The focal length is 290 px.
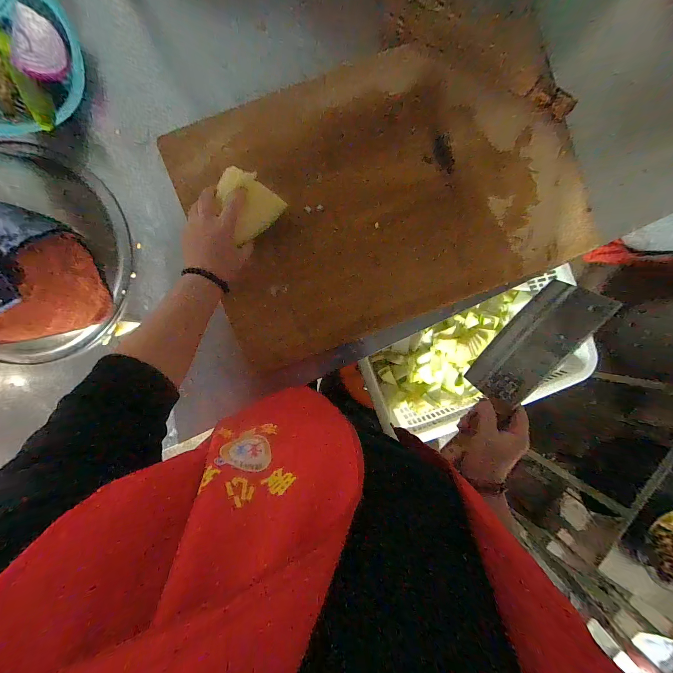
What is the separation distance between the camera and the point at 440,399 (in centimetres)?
78.6

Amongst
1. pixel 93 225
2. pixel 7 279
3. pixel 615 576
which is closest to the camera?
pixel 7 279

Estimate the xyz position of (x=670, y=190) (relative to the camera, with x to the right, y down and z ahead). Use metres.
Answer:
(0.774, -0.338, 0.678)

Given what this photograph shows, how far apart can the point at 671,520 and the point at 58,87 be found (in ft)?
4.847

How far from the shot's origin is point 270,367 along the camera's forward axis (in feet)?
1.691

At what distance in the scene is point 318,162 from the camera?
494 millimetres

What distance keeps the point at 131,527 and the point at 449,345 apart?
0.726 metres

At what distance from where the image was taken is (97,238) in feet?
1.581

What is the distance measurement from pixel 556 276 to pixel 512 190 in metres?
0.186

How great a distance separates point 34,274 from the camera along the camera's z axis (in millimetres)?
422

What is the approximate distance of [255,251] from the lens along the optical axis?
47.5 centimetres

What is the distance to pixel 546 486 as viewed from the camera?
1165 millimetres

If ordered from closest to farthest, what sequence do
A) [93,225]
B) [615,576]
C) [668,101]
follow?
[93,225] → [668,101] → [615,576]

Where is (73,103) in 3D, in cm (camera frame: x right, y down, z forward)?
(-43.1, -38.3, 48.0)

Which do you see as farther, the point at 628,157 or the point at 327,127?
the point at 628,157

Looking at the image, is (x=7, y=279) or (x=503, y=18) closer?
(x=7, y=279)

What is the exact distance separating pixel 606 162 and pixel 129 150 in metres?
1.166

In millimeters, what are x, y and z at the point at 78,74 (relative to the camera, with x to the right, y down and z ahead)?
(-421, -427, 477)

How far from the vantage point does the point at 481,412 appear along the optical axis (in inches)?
15.96

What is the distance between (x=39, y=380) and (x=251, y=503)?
2.098 ft

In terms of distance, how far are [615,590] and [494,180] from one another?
1.206 meters

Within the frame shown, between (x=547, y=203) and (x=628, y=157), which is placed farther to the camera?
(x=628, y=157)

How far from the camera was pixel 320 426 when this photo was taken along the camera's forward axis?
0.895ft
